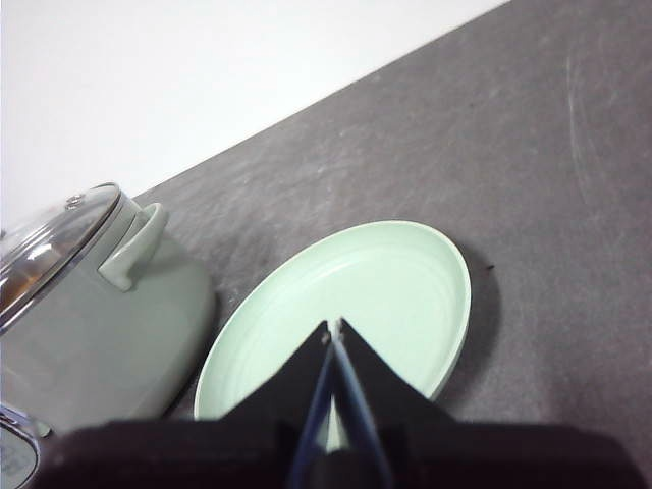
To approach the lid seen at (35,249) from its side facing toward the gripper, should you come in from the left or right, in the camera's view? right
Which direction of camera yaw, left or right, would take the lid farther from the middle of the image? right
